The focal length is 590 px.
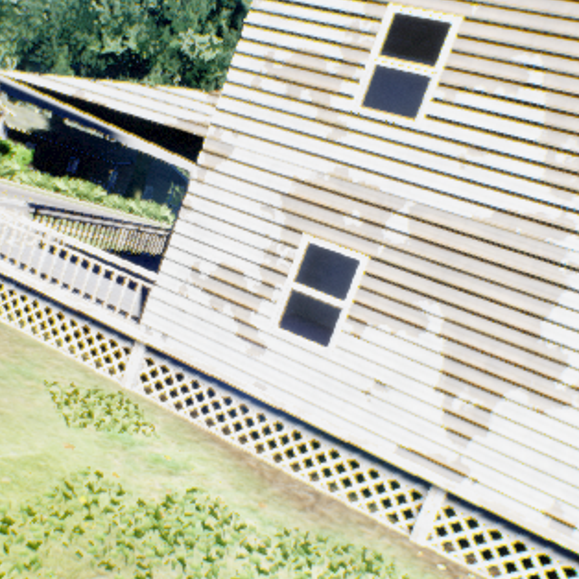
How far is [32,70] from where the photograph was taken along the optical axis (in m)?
69.1

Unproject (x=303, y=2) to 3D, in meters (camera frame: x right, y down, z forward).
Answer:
(0.17, -4.40, 9.01)

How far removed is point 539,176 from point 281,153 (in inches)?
138

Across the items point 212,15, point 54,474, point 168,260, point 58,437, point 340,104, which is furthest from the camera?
point 212,15

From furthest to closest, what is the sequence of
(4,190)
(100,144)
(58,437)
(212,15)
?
(100,144) > (212,15) > (4,190) > (58,437)

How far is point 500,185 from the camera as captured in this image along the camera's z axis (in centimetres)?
837

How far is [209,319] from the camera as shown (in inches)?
372

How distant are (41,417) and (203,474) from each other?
2327 mm

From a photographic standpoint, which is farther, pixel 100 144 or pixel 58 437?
pixel 100 144

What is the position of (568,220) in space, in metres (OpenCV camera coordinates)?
(3.49, -0.91, 8.19)

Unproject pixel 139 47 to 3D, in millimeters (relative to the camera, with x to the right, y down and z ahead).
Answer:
(-10885, -17478, 40617)

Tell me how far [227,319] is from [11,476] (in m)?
4.14

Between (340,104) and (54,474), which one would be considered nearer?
(54,474)

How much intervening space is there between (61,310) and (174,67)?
3742 cm

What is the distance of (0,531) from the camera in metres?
5.17

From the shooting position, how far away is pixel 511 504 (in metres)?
8.40

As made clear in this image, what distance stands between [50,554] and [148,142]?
1350 centimetres

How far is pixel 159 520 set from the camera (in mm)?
6384

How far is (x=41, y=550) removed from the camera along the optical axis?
5.22 metres

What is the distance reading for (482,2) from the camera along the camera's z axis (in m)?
8.39

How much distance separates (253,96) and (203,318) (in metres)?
3.61

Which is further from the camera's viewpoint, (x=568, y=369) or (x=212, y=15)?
(x=212, y=15)

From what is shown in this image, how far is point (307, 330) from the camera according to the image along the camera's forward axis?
16793mm
